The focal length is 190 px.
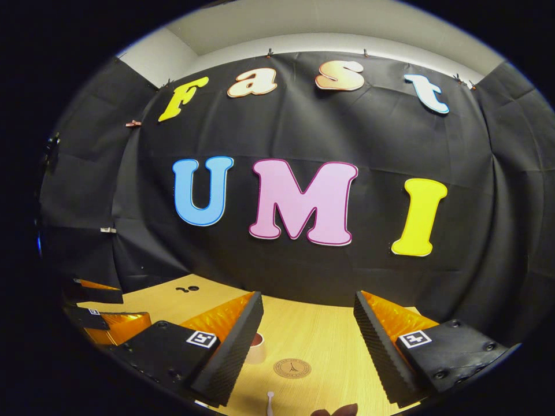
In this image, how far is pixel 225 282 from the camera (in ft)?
2.556

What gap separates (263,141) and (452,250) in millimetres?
881

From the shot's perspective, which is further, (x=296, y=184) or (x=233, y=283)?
(x=233, y=283)

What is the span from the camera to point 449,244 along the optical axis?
45.3cm

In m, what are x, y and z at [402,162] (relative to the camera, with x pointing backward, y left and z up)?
(-0.507, -0.416, 0.182)

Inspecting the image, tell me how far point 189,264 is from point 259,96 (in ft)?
3.105

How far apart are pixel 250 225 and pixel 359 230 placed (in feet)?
1.303

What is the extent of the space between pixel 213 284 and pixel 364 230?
2.413ft

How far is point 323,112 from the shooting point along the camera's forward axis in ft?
1.941

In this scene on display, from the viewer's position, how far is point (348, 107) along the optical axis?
0.554 meters

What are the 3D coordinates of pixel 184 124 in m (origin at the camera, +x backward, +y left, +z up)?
(-0.739, 0.470, 0.459)

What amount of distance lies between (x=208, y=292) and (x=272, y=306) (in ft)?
0.956

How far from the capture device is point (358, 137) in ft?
1.815

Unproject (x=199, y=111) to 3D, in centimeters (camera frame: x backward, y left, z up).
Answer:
(-71.5, 39.1, 51.5)

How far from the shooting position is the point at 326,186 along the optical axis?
1.962 feet

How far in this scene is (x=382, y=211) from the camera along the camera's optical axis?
1.793 feet

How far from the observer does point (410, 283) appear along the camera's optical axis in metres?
0.526

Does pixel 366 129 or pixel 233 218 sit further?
pixel 233 218

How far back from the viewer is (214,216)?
715 millimetres

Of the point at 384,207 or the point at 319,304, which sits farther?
the point at 319,304

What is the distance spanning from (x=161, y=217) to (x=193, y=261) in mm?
308
